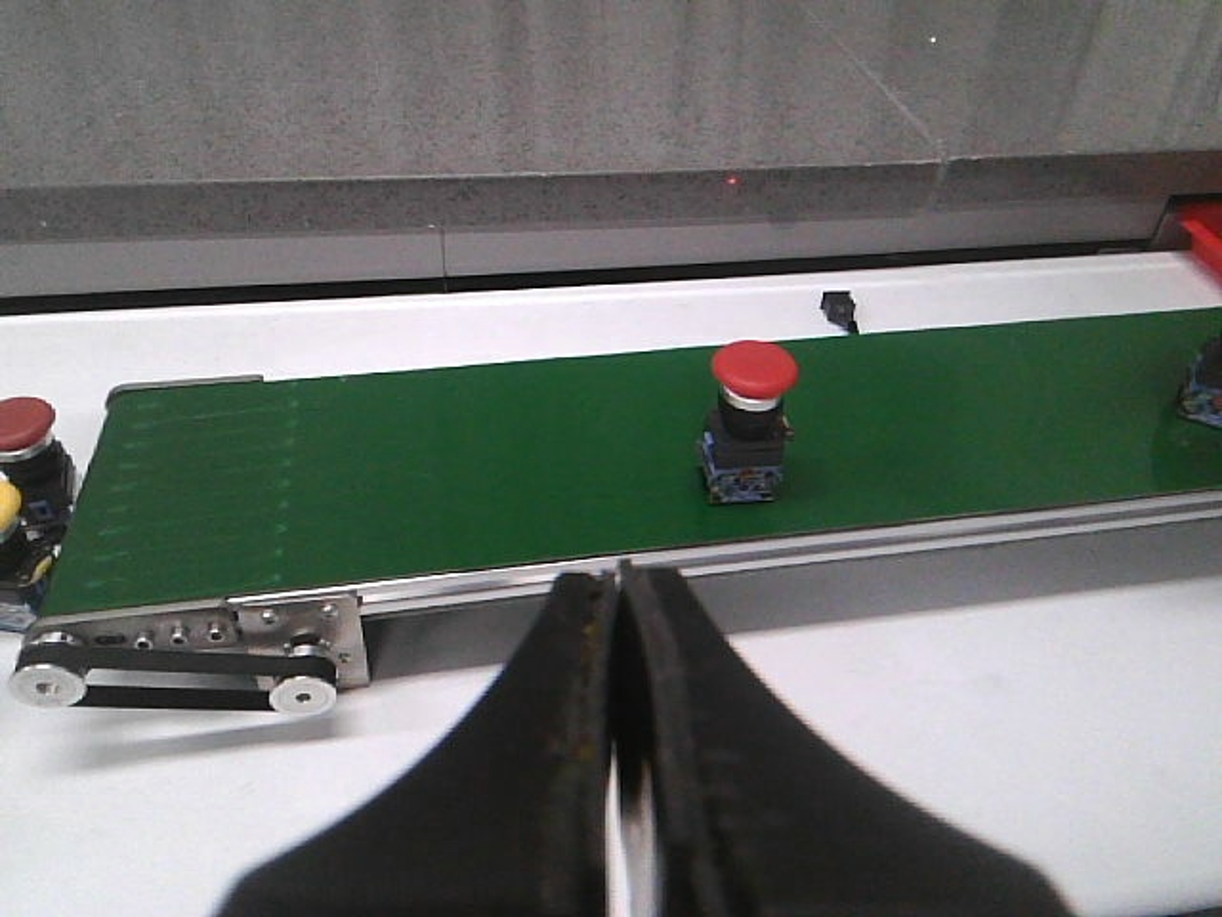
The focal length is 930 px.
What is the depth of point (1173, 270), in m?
0.761
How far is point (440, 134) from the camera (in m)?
0.680
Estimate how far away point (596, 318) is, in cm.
68.3
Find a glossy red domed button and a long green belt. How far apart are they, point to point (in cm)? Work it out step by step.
Glossy red domed button: at (753, 367), depth: about 42.2 cm
Long green belt: at (235, 488), depth: about 44.4 cm
Gap across the image: about 24.8 cm
Depth gap = 44.4 - 42.2 = 2.2 cm
Total distance = sqrt(gap across the image^2 + depth gap^2) = sqrt(24.8^2 + 2.2^2) = 24.9 cm
